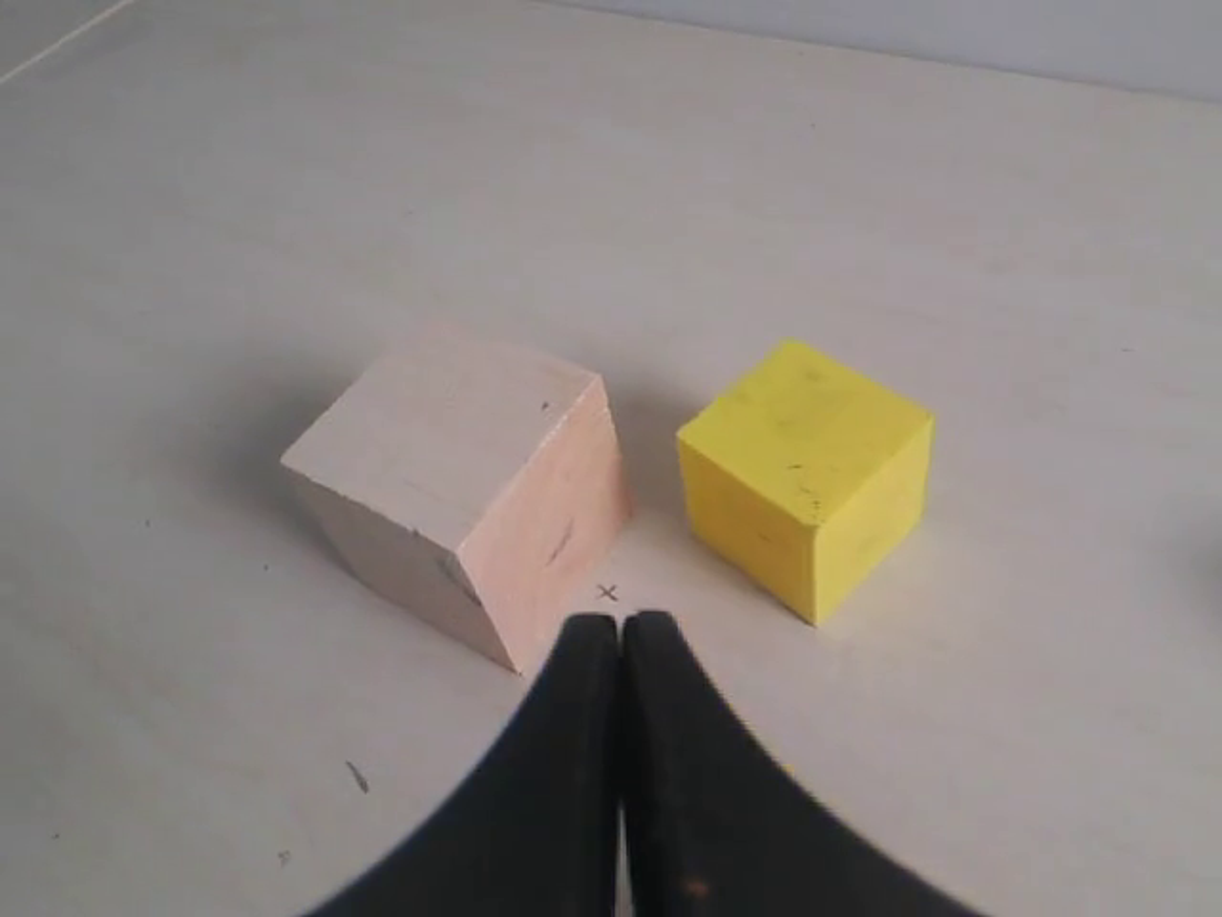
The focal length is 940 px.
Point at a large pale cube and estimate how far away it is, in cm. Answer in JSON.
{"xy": [461, 488], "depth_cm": 29.3}
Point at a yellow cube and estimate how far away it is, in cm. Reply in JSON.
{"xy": [806, 469], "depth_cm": 30.1}
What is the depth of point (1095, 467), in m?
0.364
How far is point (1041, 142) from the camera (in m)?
0.492
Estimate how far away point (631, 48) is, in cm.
60.6
